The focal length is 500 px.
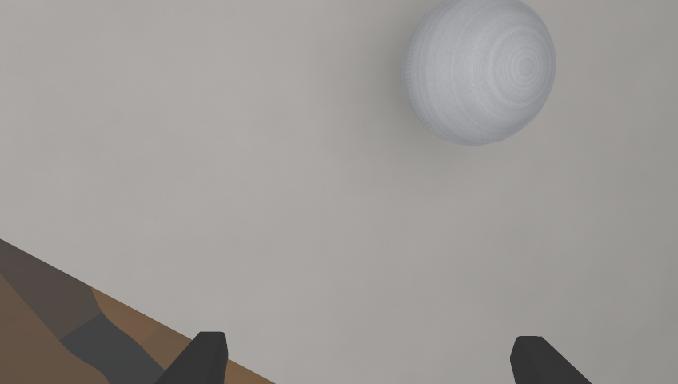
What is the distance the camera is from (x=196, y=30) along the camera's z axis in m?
0.18

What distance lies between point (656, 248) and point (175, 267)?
0.859ft

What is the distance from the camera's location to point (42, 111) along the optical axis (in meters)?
0.17

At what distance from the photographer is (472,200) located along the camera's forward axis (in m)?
0.23

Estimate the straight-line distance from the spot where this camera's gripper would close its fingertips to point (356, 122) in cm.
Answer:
10.4

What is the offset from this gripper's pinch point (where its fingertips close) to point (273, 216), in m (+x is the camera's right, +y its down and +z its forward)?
(-0.035, -0.030, 0.073)

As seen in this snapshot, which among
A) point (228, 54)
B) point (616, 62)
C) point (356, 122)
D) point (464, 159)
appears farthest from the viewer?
point (616, 62)

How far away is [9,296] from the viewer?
17.4 centimetres

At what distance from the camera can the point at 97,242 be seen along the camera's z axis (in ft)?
0.59

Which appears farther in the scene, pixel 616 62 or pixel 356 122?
pixel 616 62

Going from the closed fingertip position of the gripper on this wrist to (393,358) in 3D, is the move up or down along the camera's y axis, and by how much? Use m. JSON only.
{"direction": "down", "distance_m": 0.038}

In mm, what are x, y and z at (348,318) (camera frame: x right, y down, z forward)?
(4, 57, 223)

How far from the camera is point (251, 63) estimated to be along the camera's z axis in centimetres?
18.8

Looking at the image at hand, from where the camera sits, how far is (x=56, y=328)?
0.18m

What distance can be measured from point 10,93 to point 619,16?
0.26m

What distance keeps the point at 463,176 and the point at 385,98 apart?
0.05m

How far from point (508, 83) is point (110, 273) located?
15.6 centimetres

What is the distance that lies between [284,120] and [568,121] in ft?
0.47

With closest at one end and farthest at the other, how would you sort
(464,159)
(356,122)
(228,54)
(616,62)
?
(228,54)
(356,122)
(464,159)
(616,62)

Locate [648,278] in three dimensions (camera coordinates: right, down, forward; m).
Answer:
(0.178, 0.050, 0.288)

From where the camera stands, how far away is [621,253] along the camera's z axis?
276 millimetres

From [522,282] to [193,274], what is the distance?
162 mm

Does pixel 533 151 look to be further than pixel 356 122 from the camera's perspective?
Yes

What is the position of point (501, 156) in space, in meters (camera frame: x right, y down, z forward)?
(0.077, -0.017, 0.236)

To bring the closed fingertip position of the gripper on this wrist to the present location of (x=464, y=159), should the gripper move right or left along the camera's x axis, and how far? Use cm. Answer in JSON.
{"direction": "right", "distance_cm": 4.9}

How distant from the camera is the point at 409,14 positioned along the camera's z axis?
20.7 centimetres
